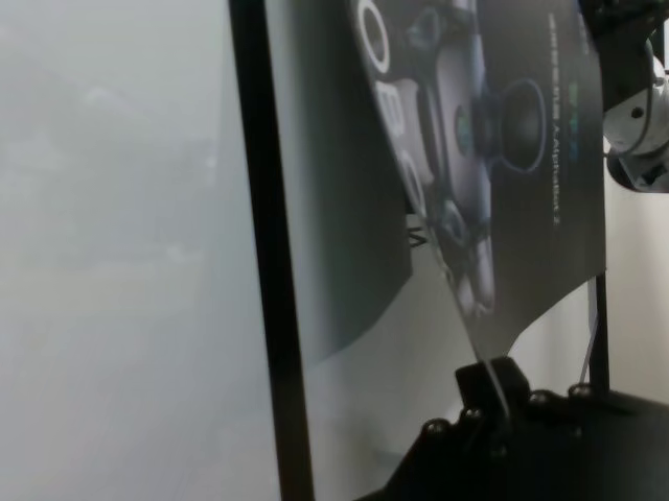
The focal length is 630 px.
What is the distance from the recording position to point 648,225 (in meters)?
1.520

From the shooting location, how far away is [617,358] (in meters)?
1.561

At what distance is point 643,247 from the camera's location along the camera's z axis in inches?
60.14

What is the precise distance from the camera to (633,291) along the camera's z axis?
154.1 cm

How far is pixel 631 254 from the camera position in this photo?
1.541 metres

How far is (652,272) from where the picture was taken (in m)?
1.519

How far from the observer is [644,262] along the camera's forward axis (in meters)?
1.528
